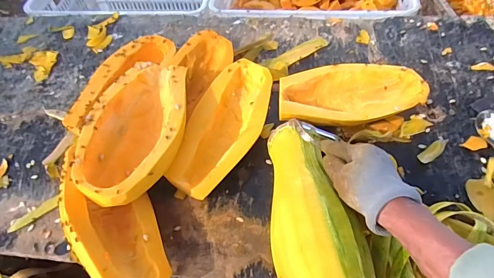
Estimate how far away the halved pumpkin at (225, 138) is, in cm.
60.3
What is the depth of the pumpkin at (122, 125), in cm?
55.6
